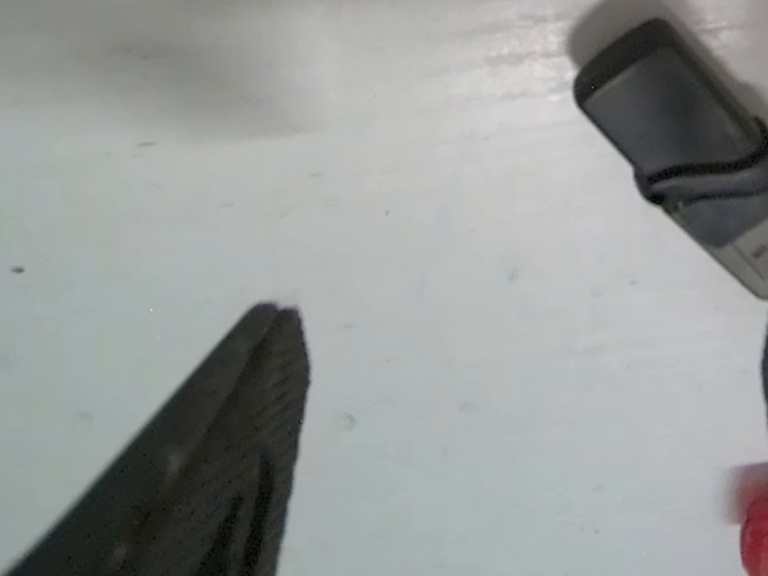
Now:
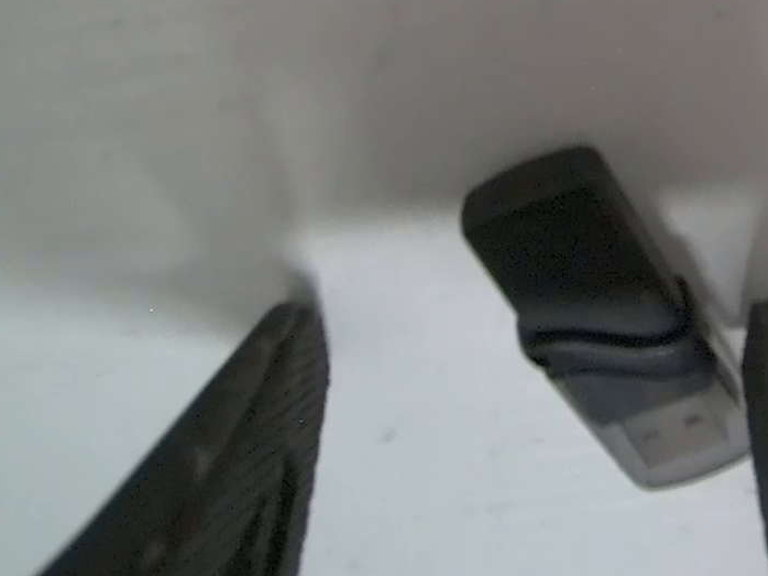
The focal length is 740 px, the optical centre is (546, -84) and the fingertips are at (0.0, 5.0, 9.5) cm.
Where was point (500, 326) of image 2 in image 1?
[616, 172]
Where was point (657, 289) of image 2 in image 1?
[738, 122]
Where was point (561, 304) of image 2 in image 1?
[666, 146]
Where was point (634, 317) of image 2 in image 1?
[724, 147]
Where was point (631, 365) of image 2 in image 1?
[730, 187]
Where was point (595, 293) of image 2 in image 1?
[691, 133]
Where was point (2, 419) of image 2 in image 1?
[189, 256]
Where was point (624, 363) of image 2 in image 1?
[725, 187]
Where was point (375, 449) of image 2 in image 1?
[500, 290]
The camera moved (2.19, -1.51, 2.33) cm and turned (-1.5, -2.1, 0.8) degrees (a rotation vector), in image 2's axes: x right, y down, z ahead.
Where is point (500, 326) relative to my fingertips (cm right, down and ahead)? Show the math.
Match in image 1: (616, 172)
Lens distortion: small
With the camera's turn undone = (616, 172) rotated by (1.5, 2.1, -0.8) degrees = (646, 150)
Disparity in y = 150 − 326 = -176 px
Pixels from centre = 150 − (-84) = 234 px
Depth = (focal length × move down − pixels from centre × move ahead) ÷ disparity = (740 × (-1.51) − 234 × 2.33) ÷ (-176) = (-1117.4 − 545.22) ÷ (-176) = -1662.62 ÷ (-176) = 9.4 cm
Right of the camera ≈ -0.6 cm
Down from the camera ≈ 4.9 cm
From the fingertips = (right, down, depth) − fingertips = (-0.6, 4.9, 9.4) − (0.0, 5.0, 9.5) = (-0.6, -0.1, -0.1) cm
Between the fingers? yes
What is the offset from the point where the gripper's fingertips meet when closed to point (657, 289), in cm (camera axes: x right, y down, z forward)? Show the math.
Match in image 1: (738, 122)
Lens distortion: small
With the camera's turn undone = (738, 122) rotated by (1.5, 2.1, -0.8) degrees = (769, 100)
Disparity in y = 100 − 289 = -189 px
Pixels from centre = 100 − (-84) = 184 px
Depth = (focal length × move down − pixels from centre × move ahead) ÷ disparity = (740 × (-1.51) − 184 × 2.33) ÷ (-189) = (-1117.4 − 428.72) ÷ (-189) = -1546.12 ÷ (-189) = 8.2 cm
Right of the camera ≈ 1.2 cm
Down from the camera ≈ 3.9 cm
From the fingertips = (right, down, depth) − fingertips = (1.2, 3.9, 8.2) − (0.0, 5.0, 9.5) = (1.2, -1.1, -1.3) cm
Between the fingers? maybe
